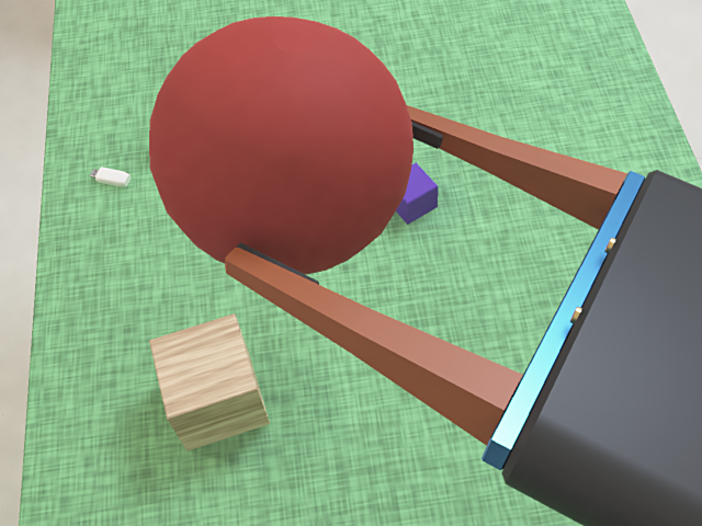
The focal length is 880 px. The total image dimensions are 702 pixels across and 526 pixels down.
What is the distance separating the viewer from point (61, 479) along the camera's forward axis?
1.958 ft

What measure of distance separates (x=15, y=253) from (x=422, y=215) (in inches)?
50.73

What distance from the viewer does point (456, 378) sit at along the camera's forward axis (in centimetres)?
22.2

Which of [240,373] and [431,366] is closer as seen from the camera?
[431,366]

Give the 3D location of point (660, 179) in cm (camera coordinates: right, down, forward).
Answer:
(10.1, -2.7, 28.5)

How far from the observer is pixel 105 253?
0.694m

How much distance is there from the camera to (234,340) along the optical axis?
57.8 cm

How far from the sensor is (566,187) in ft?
0.955

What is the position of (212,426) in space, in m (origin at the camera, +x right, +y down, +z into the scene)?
(-0.092, 0.109, 0.582)

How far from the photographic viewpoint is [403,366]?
0.228 m

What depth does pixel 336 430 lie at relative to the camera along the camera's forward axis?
1.979 feet

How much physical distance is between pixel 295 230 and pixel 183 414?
0.334m

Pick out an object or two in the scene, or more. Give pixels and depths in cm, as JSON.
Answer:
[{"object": "block", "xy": [418, 195], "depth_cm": 66.9}, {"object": "plug", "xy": [111, 176], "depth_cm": 72.6}, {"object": "cube", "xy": [208, 382], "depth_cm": 56.3}]

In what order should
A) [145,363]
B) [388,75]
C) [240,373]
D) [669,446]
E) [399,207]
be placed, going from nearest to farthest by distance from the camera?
1. [669,446]
2. [388,75]
3. [240,373]
4. [145,363]
5. [399,207]

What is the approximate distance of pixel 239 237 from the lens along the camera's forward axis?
0.253 m

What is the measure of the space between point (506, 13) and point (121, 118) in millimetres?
363

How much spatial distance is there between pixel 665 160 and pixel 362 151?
527mm

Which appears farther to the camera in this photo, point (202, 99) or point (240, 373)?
point (240, 373)
